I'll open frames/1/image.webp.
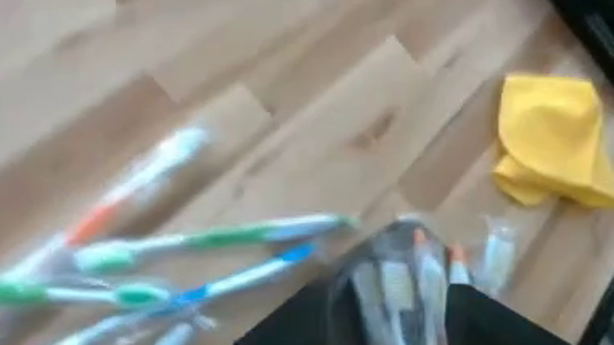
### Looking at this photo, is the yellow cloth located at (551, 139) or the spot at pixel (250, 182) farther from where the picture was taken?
the yellow cloth located at (551, 139)

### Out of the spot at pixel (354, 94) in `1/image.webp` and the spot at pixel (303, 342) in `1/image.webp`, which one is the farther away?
the spot at pixel (354, 94) in `1/image.webp`

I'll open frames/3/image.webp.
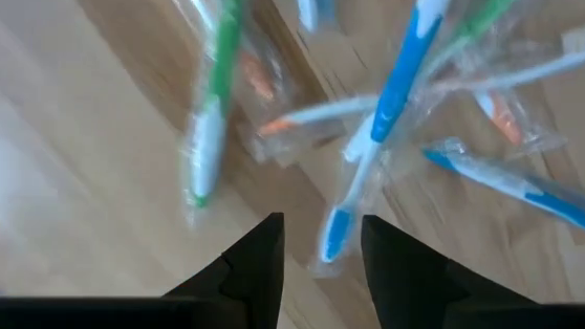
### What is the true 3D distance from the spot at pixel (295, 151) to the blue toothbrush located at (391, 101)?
6.3cm

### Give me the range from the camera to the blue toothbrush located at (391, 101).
16.1cm

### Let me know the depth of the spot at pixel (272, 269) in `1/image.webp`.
35.6cm

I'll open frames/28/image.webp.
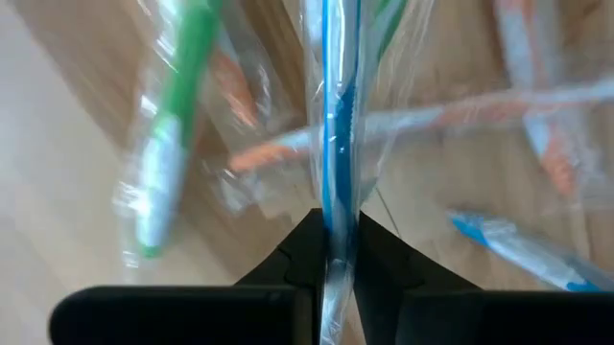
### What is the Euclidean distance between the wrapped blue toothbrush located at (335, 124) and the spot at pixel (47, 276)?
16.6cm

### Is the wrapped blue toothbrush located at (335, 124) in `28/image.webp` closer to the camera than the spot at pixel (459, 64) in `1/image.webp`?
yes

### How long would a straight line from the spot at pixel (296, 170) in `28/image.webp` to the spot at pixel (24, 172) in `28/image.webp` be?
11.8cm

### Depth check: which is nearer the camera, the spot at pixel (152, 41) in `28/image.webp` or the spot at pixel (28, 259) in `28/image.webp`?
the spot at pixel (152, 41) in `28/image.webp`

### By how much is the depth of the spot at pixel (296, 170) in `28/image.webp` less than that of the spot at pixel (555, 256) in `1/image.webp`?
33.4cm

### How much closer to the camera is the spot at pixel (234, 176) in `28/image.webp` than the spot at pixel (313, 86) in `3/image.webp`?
5.4cm

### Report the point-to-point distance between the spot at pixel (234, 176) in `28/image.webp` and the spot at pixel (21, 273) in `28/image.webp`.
12.3cm

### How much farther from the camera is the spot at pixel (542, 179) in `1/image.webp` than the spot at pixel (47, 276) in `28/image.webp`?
30.8cm

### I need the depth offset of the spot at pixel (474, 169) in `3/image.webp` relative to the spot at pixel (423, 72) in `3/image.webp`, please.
2.6cm

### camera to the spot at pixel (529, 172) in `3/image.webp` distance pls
19.4cm

